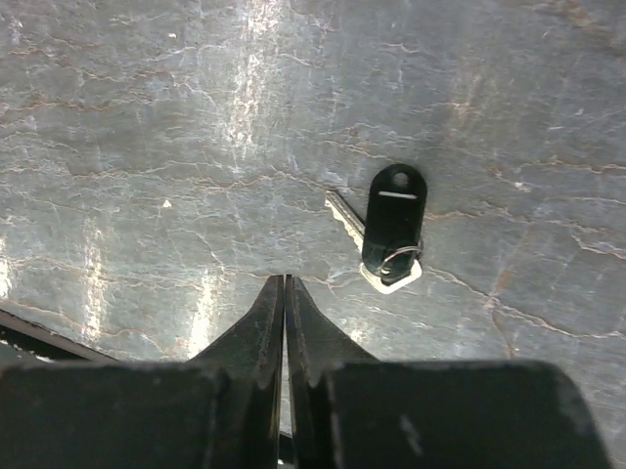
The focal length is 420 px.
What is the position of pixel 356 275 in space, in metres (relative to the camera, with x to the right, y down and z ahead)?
(0.019, 0.018, 0.191)

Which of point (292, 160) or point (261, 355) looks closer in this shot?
point (261, 355)

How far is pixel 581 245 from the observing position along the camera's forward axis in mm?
164

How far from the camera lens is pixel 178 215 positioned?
0.645ft

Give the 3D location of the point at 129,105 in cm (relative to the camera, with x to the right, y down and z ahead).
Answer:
(-7.8, -5.5, 17.5)

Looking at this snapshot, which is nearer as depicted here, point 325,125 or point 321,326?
point 321,326

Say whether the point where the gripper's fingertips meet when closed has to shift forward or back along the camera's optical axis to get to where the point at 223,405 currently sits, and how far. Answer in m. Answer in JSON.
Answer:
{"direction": "back", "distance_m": 0.110}

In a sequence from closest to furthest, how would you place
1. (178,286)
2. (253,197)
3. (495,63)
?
1. (495,63)
2. (253,197)
3. (178,286)

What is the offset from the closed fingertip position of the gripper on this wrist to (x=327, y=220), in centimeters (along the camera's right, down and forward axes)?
(1.6, -2.4, 3.2)

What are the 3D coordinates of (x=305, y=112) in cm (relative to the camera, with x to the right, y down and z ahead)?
(-0.3, -4.7, 16.2)

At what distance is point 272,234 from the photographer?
191 millimetres

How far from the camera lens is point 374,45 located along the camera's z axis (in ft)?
0.480

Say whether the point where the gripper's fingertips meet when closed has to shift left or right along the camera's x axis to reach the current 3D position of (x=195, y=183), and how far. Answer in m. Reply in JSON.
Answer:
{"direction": "left", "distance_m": 0.043}

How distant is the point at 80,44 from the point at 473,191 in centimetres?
16.8

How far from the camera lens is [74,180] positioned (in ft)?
0.655

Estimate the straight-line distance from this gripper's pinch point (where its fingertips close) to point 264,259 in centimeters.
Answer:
5.0

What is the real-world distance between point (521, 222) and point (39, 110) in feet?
0.698

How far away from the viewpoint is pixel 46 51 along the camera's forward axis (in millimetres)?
171

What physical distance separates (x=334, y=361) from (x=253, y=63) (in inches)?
4.76

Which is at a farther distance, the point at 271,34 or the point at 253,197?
the point at 253,197

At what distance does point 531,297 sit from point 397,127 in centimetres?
9.1

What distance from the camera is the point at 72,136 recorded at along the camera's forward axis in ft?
0.618

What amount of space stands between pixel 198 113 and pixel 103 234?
89 mm

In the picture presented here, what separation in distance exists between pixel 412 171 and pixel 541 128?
0.045 m

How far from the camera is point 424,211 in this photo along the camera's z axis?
16.9 cm

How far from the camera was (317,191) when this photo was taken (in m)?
0.176

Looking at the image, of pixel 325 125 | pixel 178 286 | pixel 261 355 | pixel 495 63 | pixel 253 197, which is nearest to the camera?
pixel 261 355
